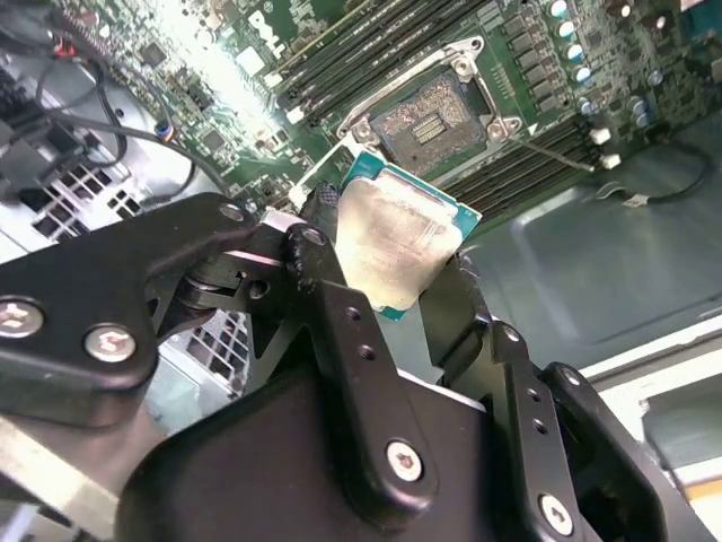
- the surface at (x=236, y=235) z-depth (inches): 3.9
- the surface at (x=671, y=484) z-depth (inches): 3.5
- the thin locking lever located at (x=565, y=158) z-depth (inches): 11.5
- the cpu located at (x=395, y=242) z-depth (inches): 5.7
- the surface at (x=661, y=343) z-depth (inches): 7.5
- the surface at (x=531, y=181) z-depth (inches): 12.0
